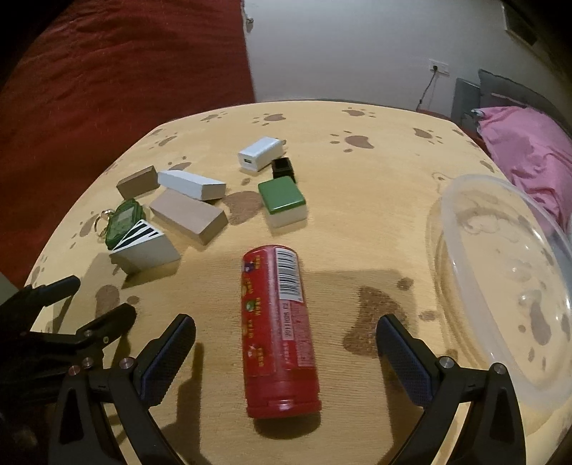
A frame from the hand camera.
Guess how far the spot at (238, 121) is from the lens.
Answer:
It's roughly 34.3 centimeters from the lens.
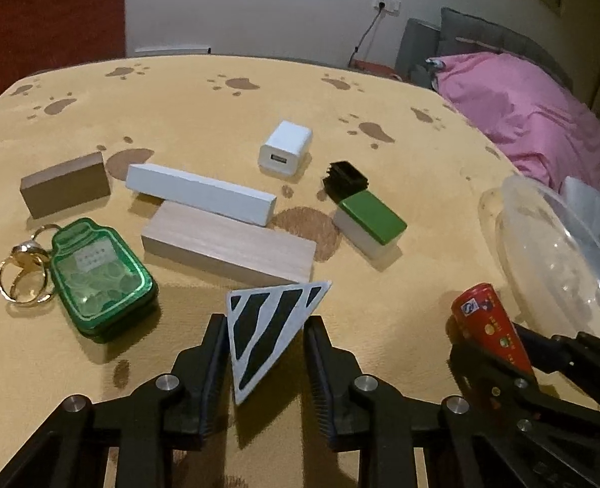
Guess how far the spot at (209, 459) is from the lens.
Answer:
It's roughly 9.9 centimeters from the lens.
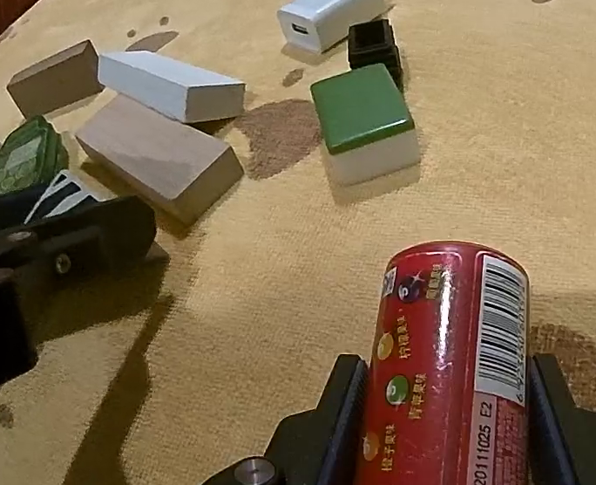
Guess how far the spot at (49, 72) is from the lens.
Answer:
It's roughly 27.0 centimeters from the lens.
